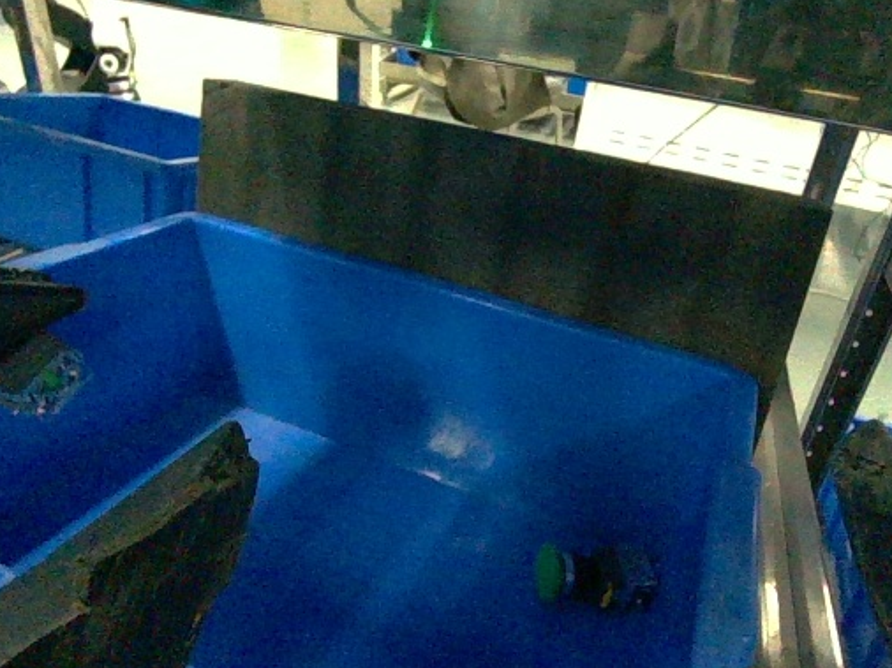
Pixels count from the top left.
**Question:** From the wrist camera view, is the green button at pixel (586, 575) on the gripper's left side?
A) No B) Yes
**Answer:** A

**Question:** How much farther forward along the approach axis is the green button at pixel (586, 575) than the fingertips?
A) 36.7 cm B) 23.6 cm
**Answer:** B

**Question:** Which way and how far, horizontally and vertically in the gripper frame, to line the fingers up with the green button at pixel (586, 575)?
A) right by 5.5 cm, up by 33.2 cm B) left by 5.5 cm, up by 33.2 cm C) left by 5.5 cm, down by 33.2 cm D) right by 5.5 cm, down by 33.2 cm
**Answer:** D

